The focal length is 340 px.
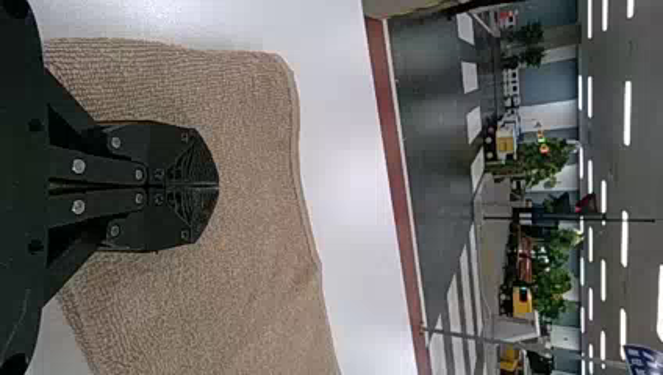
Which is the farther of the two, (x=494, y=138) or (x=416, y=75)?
(x=494, y=138)

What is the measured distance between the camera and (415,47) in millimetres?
3561

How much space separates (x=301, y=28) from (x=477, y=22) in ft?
30.399

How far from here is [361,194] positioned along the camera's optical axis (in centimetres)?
42.7

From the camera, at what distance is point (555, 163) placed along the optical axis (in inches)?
309.50

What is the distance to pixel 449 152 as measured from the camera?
4.748 metres

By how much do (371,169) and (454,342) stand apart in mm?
4792

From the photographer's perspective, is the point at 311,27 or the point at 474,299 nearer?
the point at 311,27

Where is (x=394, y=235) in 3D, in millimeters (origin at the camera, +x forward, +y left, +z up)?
(509, -95, -74)

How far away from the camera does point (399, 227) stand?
115.25 inches

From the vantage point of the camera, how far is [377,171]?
0.468 metres

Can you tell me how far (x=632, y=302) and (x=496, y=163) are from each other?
12.640ft

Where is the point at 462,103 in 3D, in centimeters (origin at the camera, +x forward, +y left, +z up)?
(577.8, -223.1, 140.9)

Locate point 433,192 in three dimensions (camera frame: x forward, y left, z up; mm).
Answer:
(3947, -1191, -81)

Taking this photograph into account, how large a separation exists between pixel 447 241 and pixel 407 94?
2.143 m

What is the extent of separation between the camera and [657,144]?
527.5 cm

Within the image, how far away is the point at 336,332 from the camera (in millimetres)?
365

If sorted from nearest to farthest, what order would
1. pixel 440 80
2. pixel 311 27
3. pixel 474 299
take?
pixel 311 27
pixel 440 80
pixel 474 299

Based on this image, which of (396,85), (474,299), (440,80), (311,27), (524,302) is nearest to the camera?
(311,27)

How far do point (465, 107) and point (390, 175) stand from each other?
4022mm

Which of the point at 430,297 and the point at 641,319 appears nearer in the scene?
the point at 430,297

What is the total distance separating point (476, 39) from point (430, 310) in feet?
21.118

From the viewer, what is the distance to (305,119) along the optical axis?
1.089ft
